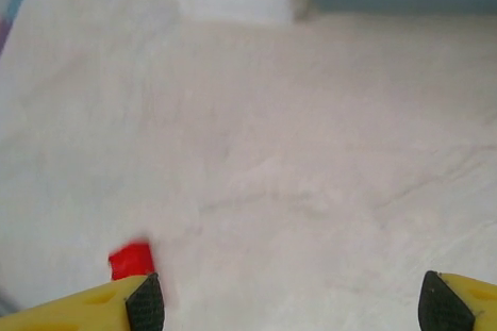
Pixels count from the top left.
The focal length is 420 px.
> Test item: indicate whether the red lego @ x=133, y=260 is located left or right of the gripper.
Left, judging by the image.
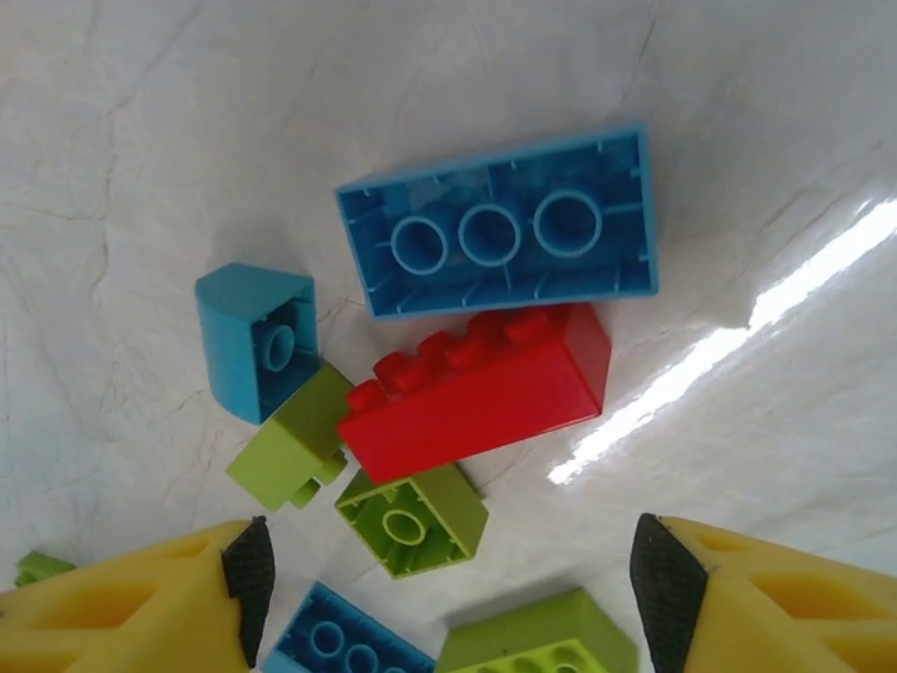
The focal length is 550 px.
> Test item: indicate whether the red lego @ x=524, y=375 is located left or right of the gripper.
Right, judging by the image.
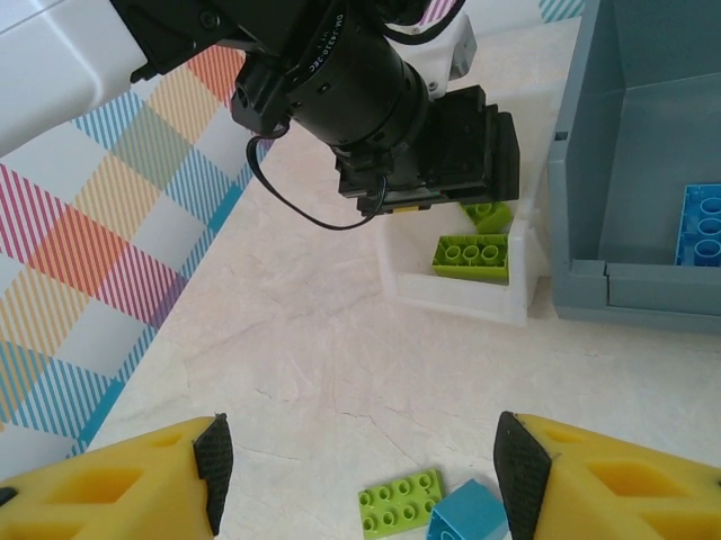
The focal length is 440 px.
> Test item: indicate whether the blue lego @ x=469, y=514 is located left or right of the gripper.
Right, judging by the image.
